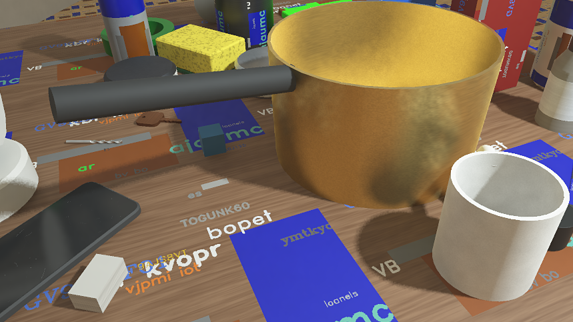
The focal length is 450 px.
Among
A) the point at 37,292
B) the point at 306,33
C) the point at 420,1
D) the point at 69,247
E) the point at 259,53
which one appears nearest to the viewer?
the point at 37,292

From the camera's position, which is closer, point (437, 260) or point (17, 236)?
point (437, 260)

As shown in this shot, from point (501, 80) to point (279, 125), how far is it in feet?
0.98

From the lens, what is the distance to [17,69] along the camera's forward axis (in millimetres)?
638

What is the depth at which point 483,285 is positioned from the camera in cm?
30.2

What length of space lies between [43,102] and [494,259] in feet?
1.72

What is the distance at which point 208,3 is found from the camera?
721mm

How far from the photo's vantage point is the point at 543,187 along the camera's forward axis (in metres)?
0.31

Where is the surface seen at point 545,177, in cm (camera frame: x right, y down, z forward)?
(17.4, 1.1, 30.3)

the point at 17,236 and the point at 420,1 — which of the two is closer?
the point at 17,236

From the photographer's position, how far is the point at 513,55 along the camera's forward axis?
0.52 m

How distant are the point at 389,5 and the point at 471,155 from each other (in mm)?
224

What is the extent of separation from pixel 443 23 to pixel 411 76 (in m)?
0.07

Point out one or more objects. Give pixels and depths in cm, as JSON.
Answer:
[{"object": "sponge", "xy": [200, 49], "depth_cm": 57.3}, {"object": "mug", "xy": [489, 237], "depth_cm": 27.9}, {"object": "block", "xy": [212, 139], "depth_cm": 44.6}]

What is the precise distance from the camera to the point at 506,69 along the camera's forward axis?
53.1 cm

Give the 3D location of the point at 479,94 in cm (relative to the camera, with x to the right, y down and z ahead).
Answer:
(14.6, -5.0, 34.3)

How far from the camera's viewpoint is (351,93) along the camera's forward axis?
12.80 inches

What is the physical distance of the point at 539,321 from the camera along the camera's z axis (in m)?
0.29
